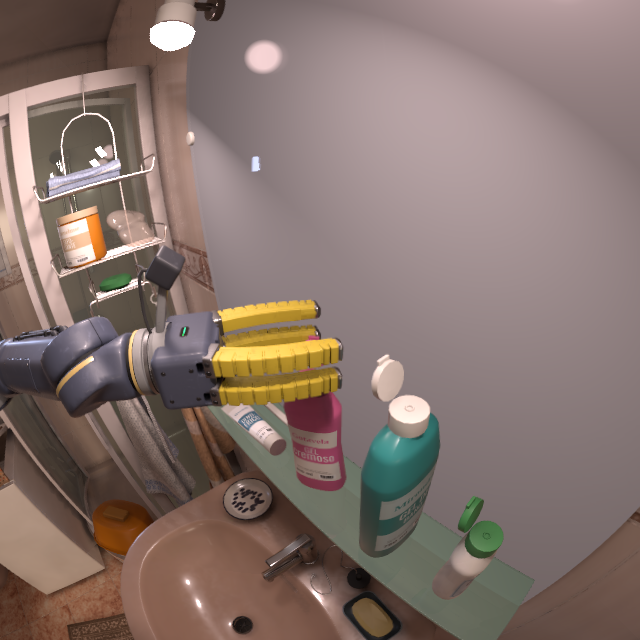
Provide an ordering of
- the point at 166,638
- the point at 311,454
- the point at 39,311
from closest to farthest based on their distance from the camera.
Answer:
the point at 311,454 → the point at 166,638 → the point at 39,311

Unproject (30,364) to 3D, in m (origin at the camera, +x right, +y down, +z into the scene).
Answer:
(-0.309, 0.047, 0.250)

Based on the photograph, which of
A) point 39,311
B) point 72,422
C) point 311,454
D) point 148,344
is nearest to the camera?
point 148,344

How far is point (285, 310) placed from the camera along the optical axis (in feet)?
1.074

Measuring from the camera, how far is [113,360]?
0.242 meters

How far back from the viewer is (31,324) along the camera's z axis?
46.71 inches

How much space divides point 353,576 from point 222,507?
1.270 ft

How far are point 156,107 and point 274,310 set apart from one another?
66.1 cm

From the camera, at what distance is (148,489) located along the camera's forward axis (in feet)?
3.005

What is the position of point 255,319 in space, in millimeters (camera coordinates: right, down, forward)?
(-64, -1, 322)

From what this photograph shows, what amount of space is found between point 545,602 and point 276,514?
65.1 centimetres

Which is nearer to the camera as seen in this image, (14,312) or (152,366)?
(152,366)

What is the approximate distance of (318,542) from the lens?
65.0 cm

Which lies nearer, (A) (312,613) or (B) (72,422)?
(A) (312,613)

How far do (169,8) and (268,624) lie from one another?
1.157 m

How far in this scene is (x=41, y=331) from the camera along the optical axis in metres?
0.305

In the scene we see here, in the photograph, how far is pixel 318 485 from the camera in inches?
15.57

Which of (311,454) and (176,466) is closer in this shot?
(311,454)

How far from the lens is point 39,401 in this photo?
1204mm

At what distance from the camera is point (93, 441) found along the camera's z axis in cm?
156.1

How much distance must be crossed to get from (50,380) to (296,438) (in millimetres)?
274

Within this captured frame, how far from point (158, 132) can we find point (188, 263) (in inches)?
13.36

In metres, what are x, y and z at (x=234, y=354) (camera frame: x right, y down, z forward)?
(-0.067, 0.027, 0.251)
